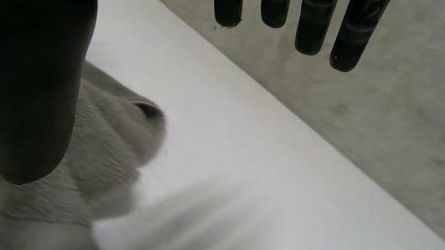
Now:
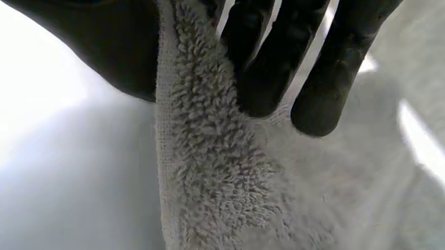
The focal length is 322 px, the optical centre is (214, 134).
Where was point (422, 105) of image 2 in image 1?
[312, 117]
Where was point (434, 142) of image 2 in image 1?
[327, 142]
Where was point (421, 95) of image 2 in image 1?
[309, 109]
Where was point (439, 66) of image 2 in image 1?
[314, 86]
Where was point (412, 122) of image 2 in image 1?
[307, 131]
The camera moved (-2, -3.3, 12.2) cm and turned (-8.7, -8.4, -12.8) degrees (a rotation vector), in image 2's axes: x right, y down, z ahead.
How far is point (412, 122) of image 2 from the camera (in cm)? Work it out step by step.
Match in image 1: (307, 131)
Lens distortion: small
Without the rotation = (307, 131) rotated by (8.7, 8.4, 12.8) degrees = (365, 108)
Shift in x = 365 − 412 = -47 px
Pixels from centre = 365 − 214 = 151 px
Depth = (focal length × move right − pixels from centre × move ahead) / shift = (322 × (-2) − 151 × 12.2) / (-47) = (-644 − 1842.2) / (-47) = -2486.2 / (-47) = 52.9 cm
